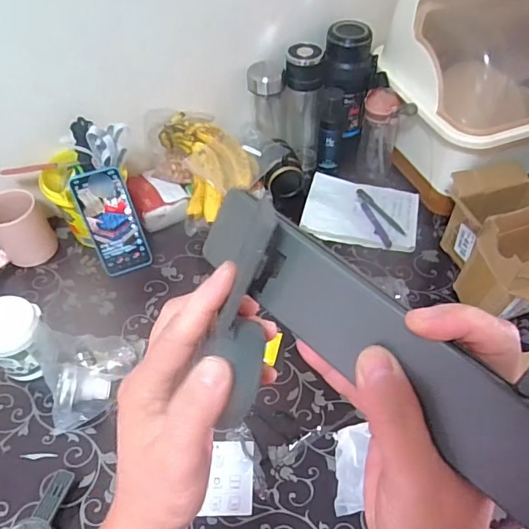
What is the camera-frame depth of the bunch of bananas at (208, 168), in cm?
82.8
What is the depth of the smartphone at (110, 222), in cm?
78.3
